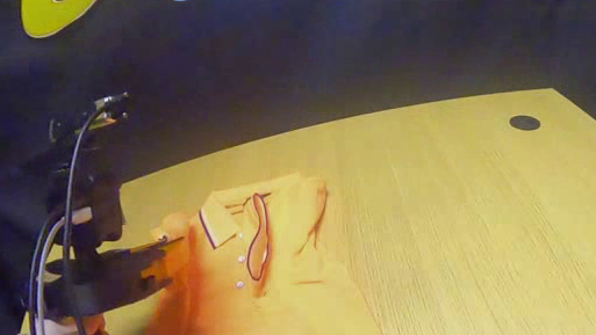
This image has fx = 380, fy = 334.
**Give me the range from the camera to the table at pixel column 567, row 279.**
Roughly 0.273 meters

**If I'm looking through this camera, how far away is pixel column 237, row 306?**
Roughly 0.389 meters

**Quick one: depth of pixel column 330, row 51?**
Roughly 0.650 meters

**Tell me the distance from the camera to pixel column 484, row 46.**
Roughly 0.609 meters

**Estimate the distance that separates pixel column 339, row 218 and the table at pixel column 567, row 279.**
Roughly 0.287 meters

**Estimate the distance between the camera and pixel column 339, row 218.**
Roughly 0.472 meters

